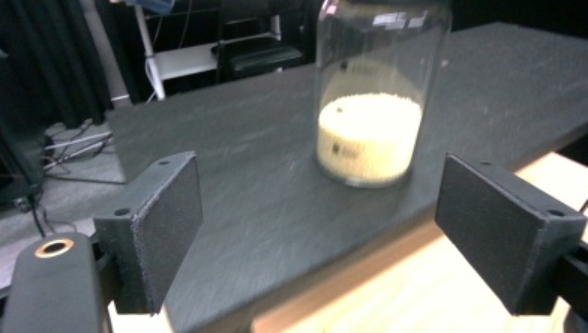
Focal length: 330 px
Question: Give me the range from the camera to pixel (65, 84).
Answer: 1751 mm

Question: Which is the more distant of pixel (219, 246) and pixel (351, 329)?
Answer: pixel (351, 329)

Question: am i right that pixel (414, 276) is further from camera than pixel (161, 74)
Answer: no

